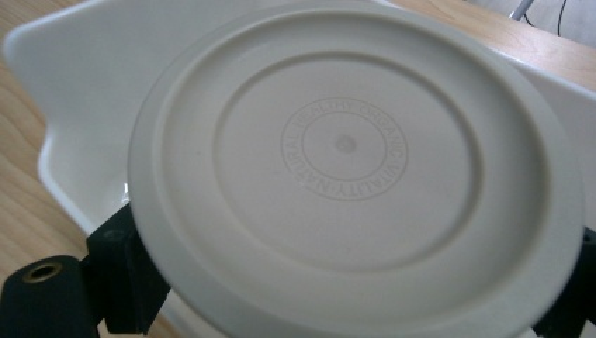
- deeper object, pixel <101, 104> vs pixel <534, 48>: pixel <534, 48>
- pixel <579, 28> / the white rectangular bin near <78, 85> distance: 185.6cm
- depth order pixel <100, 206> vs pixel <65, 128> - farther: pixel <100, 206>
